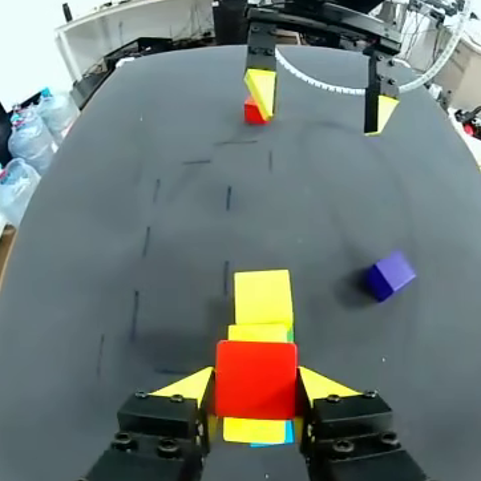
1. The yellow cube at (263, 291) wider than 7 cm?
no
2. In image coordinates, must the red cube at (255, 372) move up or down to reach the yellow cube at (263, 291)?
up
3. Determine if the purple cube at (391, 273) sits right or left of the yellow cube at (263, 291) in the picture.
right
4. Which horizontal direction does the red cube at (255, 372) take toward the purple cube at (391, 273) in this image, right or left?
right
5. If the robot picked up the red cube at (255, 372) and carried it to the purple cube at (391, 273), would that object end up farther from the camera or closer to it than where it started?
farther
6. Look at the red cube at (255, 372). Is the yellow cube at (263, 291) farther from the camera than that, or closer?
farther
